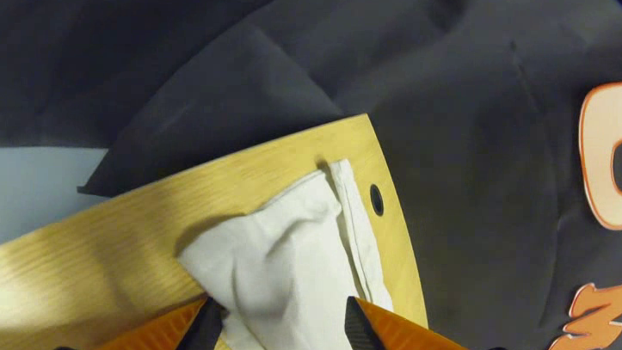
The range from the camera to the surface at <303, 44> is 418 millimeters.
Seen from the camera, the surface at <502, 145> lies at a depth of 400 millimeters.
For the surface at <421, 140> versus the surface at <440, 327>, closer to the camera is the surface at <421, 140>.
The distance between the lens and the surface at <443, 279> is 538 millimeters.
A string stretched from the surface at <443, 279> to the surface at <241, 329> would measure 558 millimeters.
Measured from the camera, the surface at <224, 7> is 320 millimeters away.
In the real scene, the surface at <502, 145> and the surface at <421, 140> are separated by 157 millimeters, point to point.
